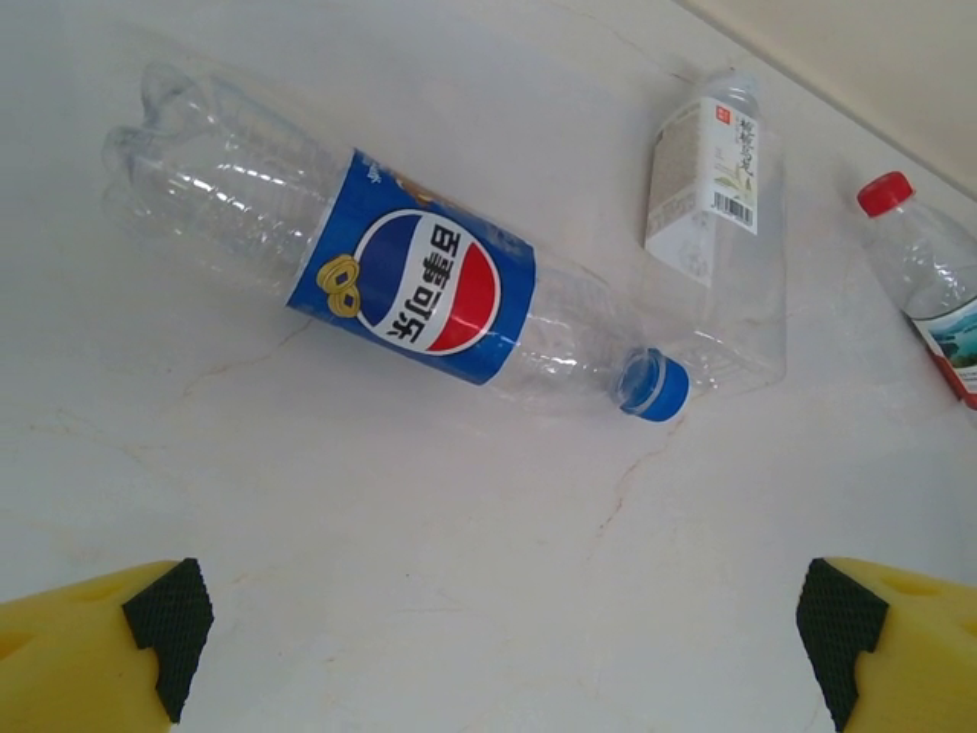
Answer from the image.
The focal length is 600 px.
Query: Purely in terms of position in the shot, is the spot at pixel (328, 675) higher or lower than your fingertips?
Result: lower
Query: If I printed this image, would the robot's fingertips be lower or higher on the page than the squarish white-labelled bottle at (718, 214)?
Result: lower
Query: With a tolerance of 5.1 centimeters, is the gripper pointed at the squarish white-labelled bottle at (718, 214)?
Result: no
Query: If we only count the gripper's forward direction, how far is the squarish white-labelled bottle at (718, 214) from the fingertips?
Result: 233 millimeters
